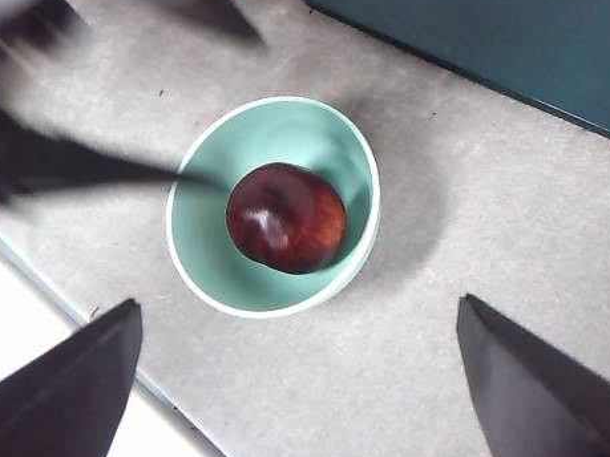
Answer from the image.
Input: How far must the end effector move forward until its tips are level with the teal bowl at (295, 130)? Report lengths in cm.
Output: 23.5
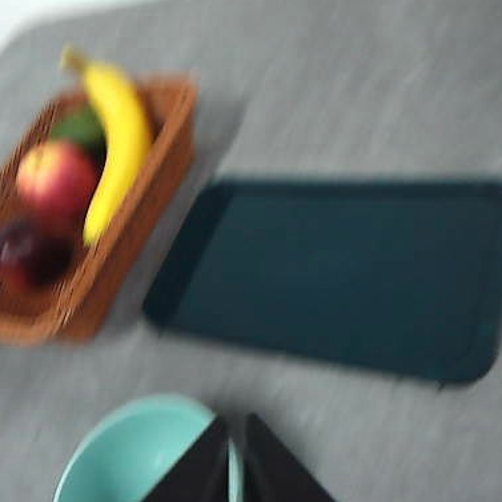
Input: How far must the end effector move forward until its tips are level with the teal bowl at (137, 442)? Report lengths in cm.
Output: 22.4
